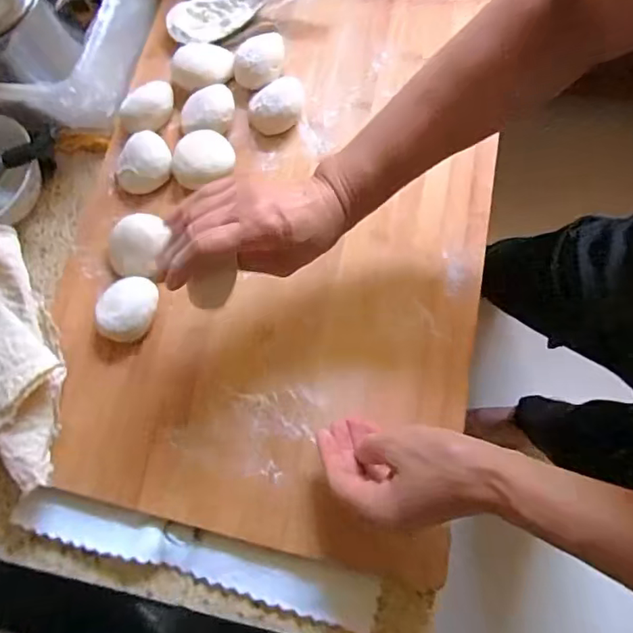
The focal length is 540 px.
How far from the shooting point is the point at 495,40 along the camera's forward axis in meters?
0.346

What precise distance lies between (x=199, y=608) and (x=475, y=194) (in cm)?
43.8

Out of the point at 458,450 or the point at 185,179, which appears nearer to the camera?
the point at 458,450

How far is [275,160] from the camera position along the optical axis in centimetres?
54.4

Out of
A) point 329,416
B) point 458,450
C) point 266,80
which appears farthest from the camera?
point 266,80

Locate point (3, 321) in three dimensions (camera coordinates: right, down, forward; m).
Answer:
(-0.278, 0.003, 0.473)

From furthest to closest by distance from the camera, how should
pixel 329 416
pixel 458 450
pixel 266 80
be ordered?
pixel 266 80
pixel 329 416
pixel 458 450

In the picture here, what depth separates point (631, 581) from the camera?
1.056 feet

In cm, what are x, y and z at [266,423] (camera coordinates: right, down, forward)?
(-4.5, 9.2, 49.0)

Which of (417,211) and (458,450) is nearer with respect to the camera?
(458,450)

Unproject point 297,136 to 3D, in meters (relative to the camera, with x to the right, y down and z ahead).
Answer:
(-0.020, -0.188, 0.540)

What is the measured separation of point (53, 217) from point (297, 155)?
0.284 m

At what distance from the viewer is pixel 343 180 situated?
39.7 cm

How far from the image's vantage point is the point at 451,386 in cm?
47.8

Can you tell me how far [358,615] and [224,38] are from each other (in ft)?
1.880

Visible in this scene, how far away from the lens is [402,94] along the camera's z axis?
0.384 metres

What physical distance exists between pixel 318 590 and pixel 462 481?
186 millimetres

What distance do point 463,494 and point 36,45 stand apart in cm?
55.8

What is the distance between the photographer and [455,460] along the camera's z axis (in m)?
0.370

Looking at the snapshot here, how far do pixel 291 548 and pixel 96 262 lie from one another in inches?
12.94

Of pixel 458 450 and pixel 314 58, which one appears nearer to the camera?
pixel 458 450

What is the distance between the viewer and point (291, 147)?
1.775 ft

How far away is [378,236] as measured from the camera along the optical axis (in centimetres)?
51.1
